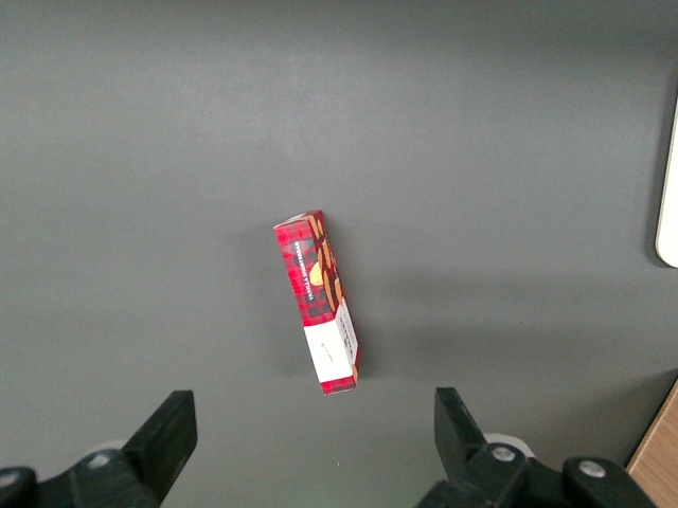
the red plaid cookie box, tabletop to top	102 millimetres
